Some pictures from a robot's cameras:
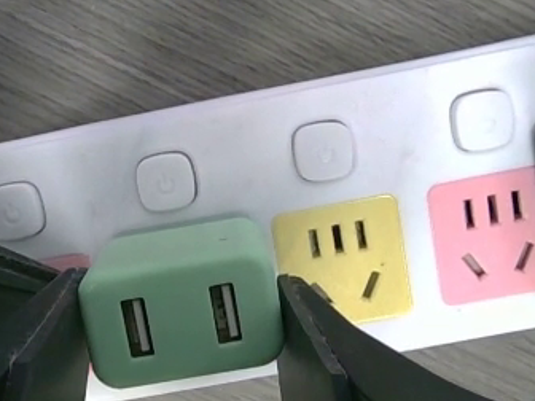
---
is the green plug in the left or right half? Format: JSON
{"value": "left"}

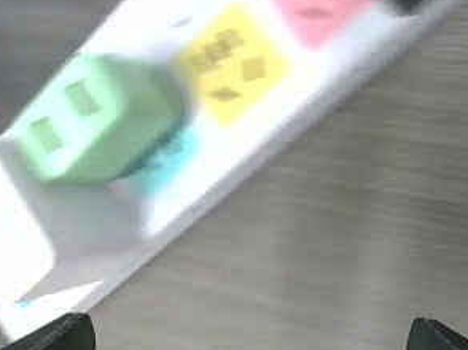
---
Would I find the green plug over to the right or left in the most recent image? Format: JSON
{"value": "left"}

